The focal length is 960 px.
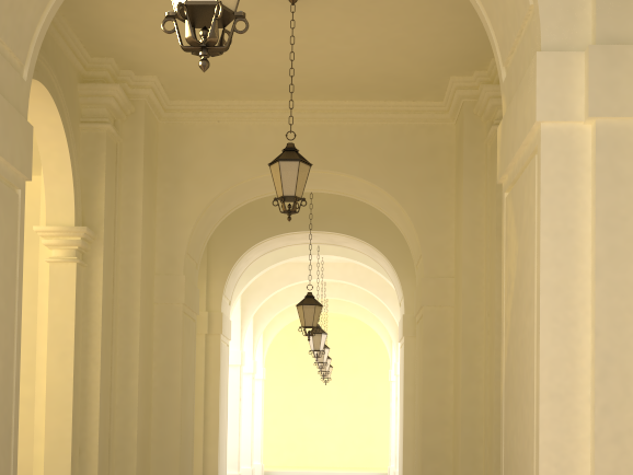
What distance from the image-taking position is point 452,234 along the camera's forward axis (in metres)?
14.5

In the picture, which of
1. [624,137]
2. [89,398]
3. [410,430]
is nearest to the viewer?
[624,137]

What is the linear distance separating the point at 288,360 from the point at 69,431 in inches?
1140

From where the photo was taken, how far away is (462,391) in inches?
512

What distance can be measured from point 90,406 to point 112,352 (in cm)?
95

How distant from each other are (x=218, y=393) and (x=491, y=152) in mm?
7923

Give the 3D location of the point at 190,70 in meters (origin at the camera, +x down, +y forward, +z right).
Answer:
(-2.25, 13.62, -1.73)

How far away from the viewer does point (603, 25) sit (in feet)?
19.5

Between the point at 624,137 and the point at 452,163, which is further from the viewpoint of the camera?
the point at 452,163

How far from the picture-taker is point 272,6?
38.1 ft

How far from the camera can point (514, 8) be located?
6.70 m

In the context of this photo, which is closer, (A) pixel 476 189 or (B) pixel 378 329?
(A) pixel 476 189

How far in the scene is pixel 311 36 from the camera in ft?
40.9

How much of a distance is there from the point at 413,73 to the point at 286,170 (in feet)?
11.6

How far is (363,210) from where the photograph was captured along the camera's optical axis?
1921 centimetres

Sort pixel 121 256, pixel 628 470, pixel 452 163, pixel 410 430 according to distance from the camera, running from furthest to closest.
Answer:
pixel 410 430
pixel 452 163
pixel 121 256
pixel 628 470

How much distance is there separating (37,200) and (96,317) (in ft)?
24.8

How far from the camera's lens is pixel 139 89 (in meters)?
13.9

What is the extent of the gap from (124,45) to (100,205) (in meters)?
2.05

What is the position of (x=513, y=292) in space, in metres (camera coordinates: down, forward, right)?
(0.38, 6.67, 1.36)

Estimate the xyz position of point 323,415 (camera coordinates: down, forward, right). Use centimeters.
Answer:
(753, 4021, 31)

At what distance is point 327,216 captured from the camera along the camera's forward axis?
1920 centimetres

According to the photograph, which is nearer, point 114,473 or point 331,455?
point 114,473
